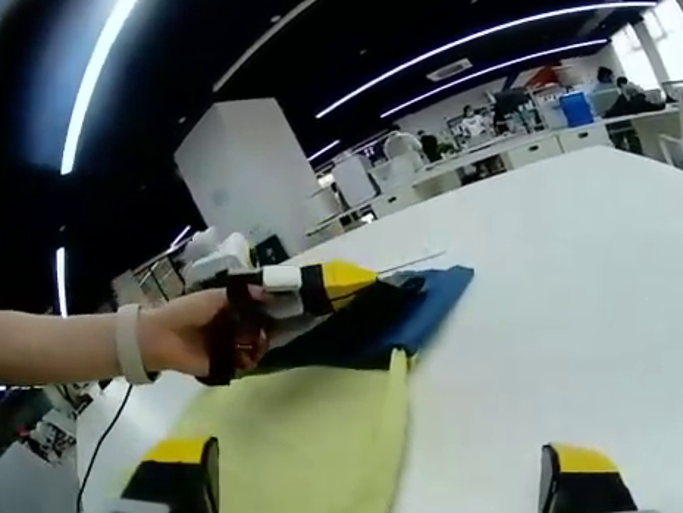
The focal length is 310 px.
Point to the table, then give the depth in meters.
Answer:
[620,306], 0.142 meters

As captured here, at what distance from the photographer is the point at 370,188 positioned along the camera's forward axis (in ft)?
8.192

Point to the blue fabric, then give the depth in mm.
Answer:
(395,318), 277 mm

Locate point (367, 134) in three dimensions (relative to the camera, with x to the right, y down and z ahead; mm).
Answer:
(498, -2570, 6135)

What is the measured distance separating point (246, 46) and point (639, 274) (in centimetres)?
328.3

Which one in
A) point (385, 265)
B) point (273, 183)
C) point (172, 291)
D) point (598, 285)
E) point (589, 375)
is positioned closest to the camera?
point (589, 375)

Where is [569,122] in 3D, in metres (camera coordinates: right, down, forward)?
(1.660, -1.101, 1.729)

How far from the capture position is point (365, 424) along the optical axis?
18.0 cm

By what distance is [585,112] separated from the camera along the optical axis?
5.066 feet

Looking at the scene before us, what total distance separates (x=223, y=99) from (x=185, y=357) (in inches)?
139.80

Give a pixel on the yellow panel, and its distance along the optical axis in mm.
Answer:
[300, 466], 167 mm

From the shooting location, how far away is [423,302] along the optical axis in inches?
11.16

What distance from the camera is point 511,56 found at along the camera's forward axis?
4.614 metres

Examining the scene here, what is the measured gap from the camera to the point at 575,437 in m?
0.092

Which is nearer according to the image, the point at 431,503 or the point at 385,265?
the point at 431,503

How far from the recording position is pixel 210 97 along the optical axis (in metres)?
2.830

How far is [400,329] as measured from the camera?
25.1 centimetres

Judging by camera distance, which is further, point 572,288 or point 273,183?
point 273,183

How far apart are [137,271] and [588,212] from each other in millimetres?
6744

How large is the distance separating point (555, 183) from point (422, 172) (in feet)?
6.979
